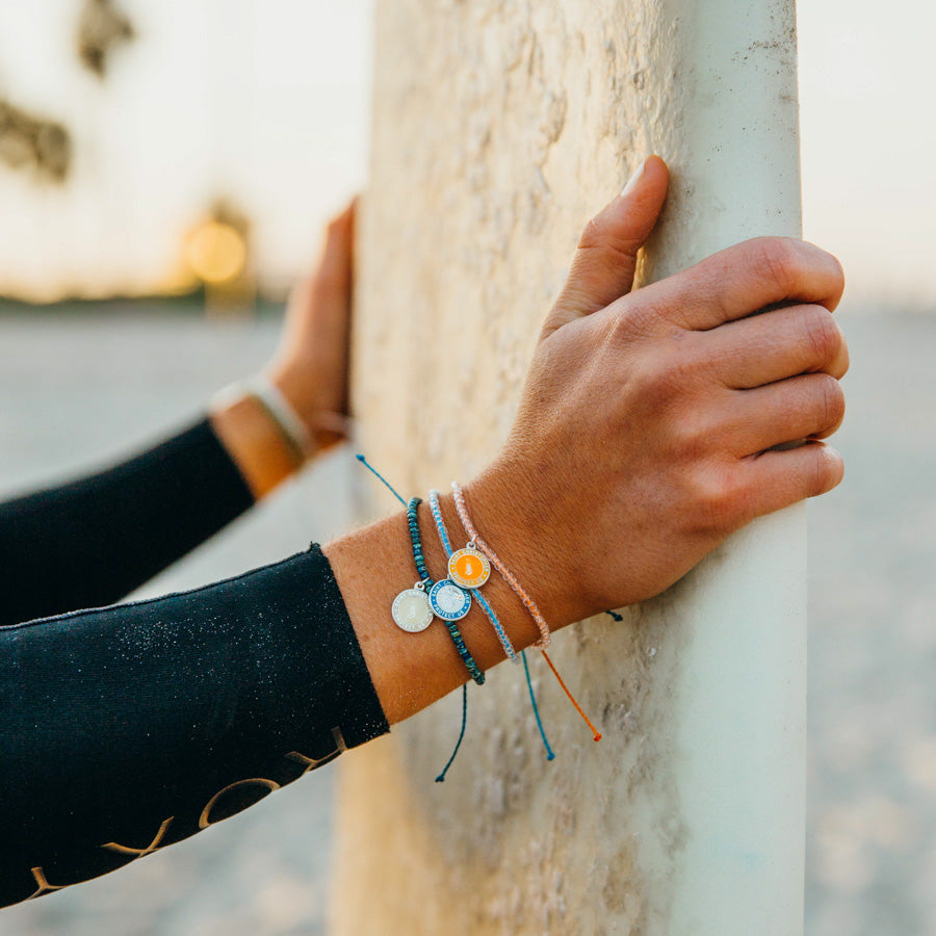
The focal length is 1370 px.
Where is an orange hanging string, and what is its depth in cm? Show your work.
Pixel: (571, 697)
Endpoints: (542, 651), (599, 739)
Span in the image = sqrt((599 - 542)^2 + (739 - 651)^2) = 105 px
Real span ≈ 3.0 cm
Depth = focal length * real span / span in the image = 1370 * 3.0 / 105 = 39.1 cm
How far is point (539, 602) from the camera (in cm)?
34.8
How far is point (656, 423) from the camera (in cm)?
32.6
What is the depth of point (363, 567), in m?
0.358
